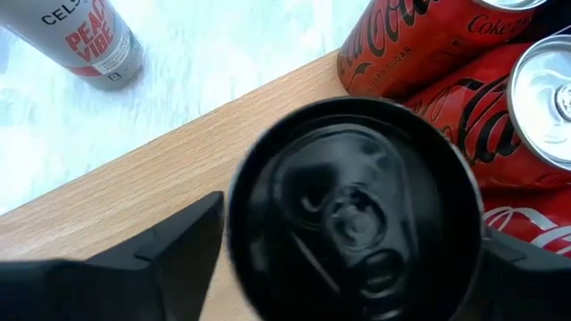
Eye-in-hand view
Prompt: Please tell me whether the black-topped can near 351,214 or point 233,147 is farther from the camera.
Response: Point 233,147.

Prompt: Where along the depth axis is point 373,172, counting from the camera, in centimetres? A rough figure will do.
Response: It's roughly 8 cm from the lens.

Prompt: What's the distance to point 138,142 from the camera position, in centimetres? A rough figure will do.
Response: Approximately 25 cm.

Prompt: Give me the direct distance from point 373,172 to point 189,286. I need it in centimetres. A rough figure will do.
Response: ~6 cm

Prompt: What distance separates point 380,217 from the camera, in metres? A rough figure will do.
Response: 0.08 m from the camera.

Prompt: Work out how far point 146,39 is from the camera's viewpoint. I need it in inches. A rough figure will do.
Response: Roughly 10 in from the viewpoint.

